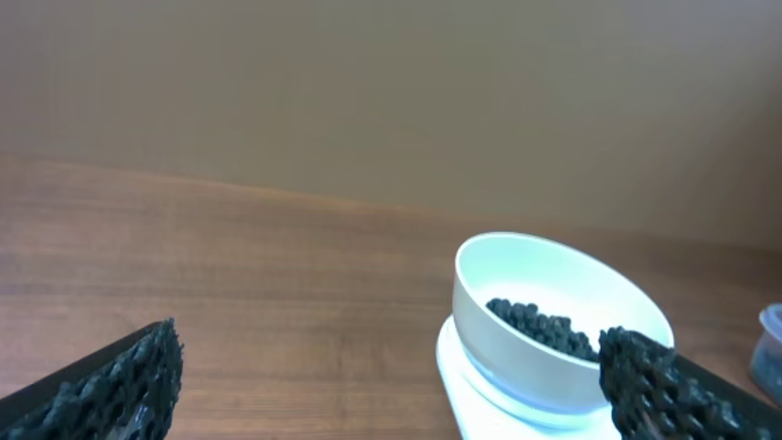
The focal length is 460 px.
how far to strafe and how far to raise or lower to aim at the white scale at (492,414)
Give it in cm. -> right by 6.6 and down by 21.6
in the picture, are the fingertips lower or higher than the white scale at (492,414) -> higher
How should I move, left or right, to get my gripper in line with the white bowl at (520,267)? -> right
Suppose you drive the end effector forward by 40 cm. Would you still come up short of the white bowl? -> no
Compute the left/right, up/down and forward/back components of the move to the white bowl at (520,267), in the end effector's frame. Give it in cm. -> right by 11.2, down by 18.2 and forward by 28.2
